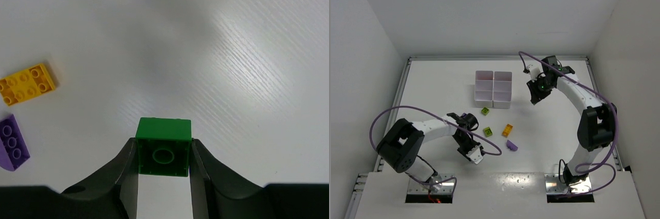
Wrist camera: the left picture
the orange-yellow brick at (27, 84) aperture needed: 0.031 metres
estimated depth of the orange-yellow brick at (27, 84): 0.258 metres
